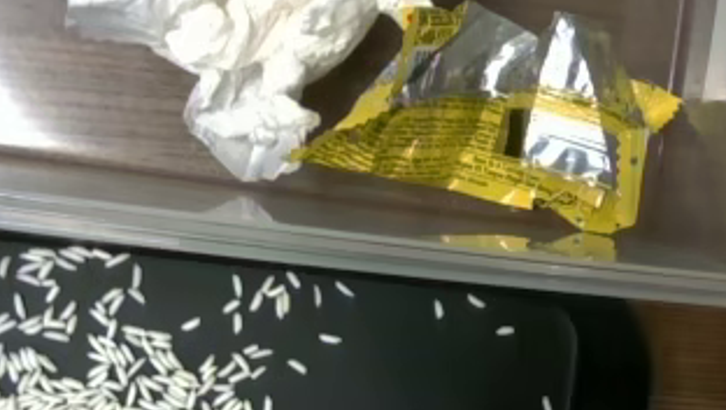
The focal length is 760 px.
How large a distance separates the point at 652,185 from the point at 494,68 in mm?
82

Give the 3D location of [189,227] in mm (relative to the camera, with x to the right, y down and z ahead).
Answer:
(-29, 4, 139)

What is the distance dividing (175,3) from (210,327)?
90mm

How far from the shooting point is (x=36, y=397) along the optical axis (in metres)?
0.230

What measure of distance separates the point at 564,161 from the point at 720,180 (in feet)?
0.188

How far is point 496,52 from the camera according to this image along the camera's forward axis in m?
0.186

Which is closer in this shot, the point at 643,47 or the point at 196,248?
the point at 196,248

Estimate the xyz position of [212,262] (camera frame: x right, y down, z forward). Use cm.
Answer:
(-4.2, 1.7, 23.1)

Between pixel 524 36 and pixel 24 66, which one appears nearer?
pixel 524 36

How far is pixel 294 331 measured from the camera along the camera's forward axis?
0.756 ft

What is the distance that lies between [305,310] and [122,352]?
52 mm

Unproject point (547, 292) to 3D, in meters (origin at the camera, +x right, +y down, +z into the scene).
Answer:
(0.058, 0.027, 0.231)

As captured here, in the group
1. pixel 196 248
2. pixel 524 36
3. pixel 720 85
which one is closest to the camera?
pixel 196 248

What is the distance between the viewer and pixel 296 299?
0.757 feet

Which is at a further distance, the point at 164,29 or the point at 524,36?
the point at 164,29

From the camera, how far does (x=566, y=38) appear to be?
6.82 inches

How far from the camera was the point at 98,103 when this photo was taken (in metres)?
0.233

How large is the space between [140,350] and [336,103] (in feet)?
0.294

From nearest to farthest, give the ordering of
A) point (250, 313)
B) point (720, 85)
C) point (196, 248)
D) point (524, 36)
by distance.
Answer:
point (196, 248) → point (524, 36) → point (720, 85) → point (250, 313)

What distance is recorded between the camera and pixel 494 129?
19.0 centimetres

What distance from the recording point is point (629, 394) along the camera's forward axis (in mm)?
232

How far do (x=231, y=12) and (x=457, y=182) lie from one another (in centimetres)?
7.4

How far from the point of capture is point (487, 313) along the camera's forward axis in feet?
0.758
